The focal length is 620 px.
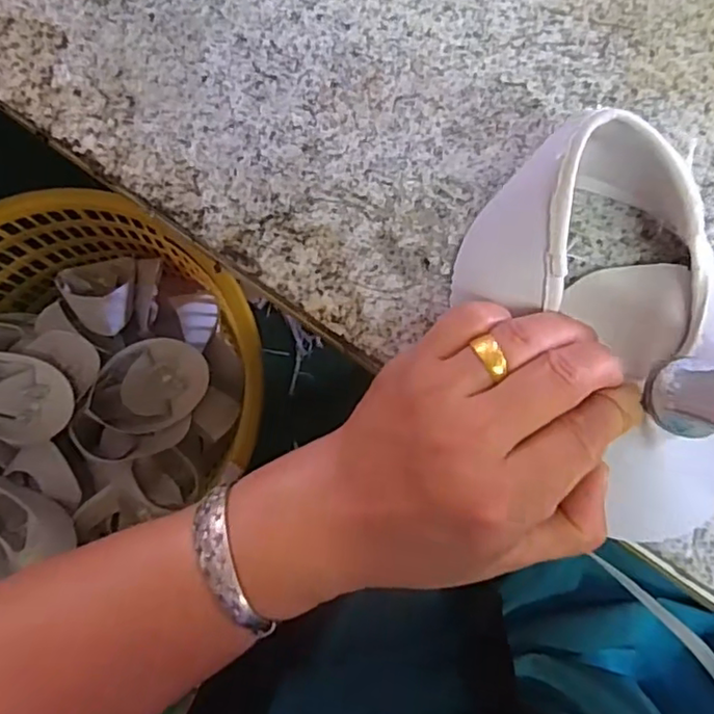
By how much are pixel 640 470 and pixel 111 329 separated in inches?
28.63

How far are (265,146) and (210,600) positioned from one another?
0.613 feet

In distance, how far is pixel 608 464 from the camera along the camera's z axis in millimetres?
246

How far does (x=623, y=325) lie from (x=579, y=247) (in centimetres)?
3.7

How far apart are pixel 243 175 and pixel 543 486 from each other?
0.17 metres

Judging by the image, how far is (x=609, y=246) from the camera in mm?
266

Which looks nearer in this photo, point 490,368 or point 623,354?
point 490,368

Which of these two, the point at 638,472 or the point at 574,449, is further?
the point at 638,472

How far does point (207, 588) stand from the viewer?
256 mm

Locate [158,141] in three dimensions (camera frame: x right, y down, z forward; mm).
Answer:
(-88, -96, 266)

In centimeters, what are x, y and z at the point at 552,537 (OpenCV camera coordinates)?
(7.2, 6.5, 24.4)

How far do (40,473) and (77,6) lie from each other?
726 mm

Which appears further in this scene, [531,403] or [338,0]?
[338,0]

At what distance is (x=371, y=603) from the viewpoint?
42.2cm

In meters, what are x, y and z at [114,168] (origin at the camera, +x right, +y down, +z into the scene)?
(-0.107, -0.083, 0.264)

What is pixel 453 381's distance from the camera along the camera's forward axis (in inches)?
8.88

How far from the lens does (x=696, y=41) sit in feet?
0.89

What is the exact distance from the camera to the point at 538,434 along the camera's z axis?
216 millimetres

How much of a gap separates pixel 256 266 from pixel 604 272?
0.15 metres

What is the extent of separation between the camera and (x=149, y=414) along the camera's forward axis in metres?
0.83

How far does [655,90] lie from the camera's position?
26.9 centimetres
